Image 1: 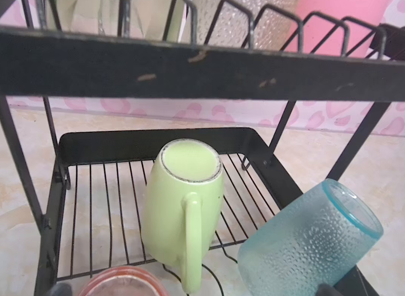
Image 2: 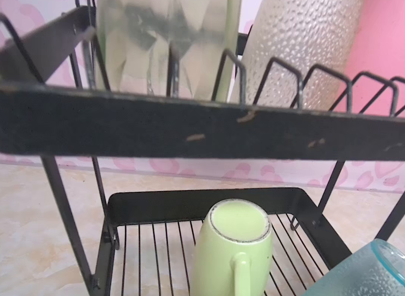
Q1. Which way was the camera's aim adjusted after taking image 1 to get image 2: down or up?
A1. up

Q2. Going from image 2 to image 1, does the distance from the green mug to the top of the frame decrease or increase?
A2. decrease

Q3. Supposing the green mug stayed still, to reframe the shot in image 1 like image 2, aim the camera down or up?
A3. up

